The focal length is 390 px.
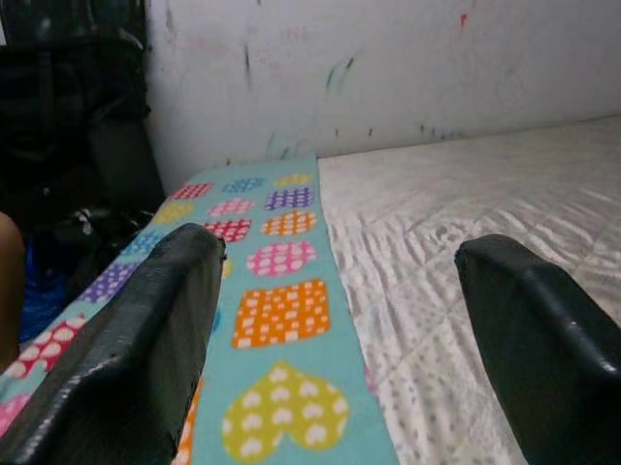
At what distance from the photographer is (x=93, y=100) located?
3.380ft

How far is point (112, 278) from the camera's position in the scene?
757 mm

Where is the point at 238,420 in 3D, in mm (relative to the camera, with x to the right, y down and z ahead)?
(-77, 198, 410)

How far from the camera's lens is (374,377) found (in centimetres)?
44.4

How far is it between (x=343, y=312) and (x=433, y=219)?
351 mm

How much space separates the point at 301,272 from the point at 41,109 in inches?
33.52

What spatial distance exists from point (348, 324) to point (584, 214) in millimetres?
522

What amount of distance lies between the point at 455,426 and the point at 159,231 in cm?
78.8

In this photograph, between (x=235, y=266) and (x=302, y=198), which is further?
(x=302, y=198)

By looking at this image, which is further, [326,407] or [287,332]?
[287,332]

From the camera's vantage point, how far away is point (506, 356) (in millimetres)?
83

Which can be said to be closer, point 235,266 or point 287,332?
point 287,332

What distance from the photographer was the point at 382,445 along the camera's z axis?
36.2cm

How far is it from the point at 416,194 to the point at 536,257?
898mm

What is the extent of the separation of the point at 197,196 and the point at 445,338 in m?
0.871

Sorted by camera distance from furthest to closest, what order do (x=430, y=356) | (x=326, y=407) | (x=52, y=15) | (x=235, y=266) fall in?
(x=52, y=15) → (x=235, y=266) → (x=430, y=356) → (x=326, y=407)

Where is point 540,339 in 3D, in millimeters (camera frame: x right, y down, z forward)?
(40, 19, 69)

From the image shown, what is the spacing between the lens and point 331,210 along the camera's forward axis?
3.053 feet

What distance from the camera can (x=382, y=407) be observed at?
407 millimetres

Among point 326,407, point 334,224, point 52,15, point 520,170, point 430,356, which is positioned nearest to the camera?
point 326,407

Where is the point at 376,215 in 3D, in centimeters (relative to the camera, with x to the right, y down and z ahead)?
(14.3, -3.2, 86.8)

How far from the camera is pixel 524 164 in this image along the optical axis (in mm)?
1039

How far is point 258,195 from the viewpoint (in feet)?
3.588
